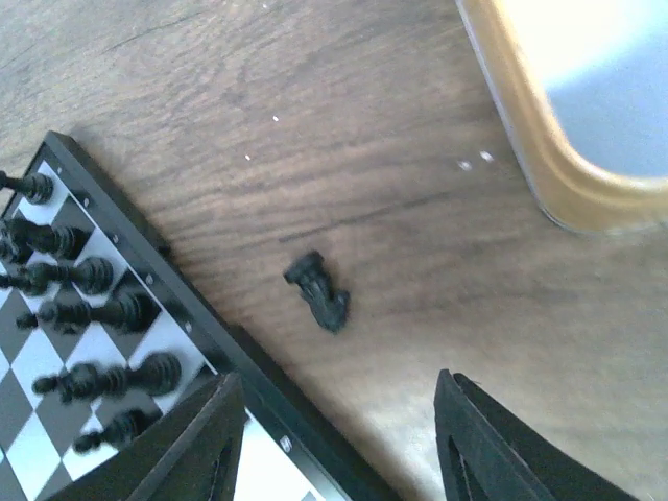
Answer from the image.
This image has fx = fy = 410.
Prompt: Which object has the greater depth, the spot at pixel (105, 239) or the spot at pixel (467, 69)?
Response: The spot at pixel (105, 239), I'd say.

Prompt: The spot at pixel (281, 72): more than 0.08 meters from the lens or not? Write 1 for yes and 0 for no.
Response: 1

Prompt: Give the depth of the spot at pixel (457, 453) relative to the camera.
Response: 0.082 meters.

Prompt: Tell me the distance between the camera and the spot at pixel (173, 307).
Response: The spot at pixel (173, 307) sits about 0.177 meters away.

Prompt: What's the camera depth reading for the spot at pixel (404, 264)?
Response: I'd estimate 0.156 meters.

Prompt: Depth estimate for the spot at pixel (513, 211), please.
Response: Somewhere near 0.142 meters.

